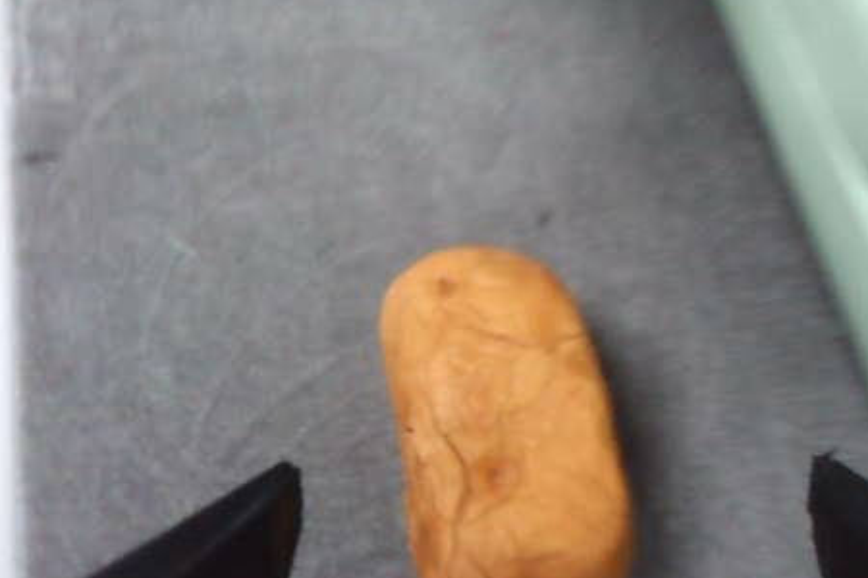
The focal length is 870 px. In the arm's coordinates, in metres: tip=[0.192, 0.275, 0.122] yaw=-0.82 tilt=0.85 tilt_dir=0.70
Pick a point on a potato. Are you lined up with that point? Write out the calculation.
Potato: pixel (506, 446)
Going straight down, the gripper lands at: (538, 559)
Offset right in the image ~ -0.008 m
Offset up in the image ~ 0.022 m
Image right, in the arm's axes = (cos(yaw), sin(yaw)) = (cos(-0.82), sin(-0.82)) = (0.682, -0.731)
Image up, in the arm's axes = (-sin(yaw), cos(yaw)) = (0.731, 0.682)
Move = offset right * image right + offset up * image up = -0.008 * (0.682, -0.731) + 0.022 * (0.731, 0.682) = (0.011, 0.021) m
New position = tip + move = (0.192, 0.275) + (0.011, 0.021) = (0.203, 0.296) m
Length of the move = sqrt(0.011**2 + 0.021**2) = 0.024 m
Lined up (within 0.02 m)? 0.024 >= 0.02, so no
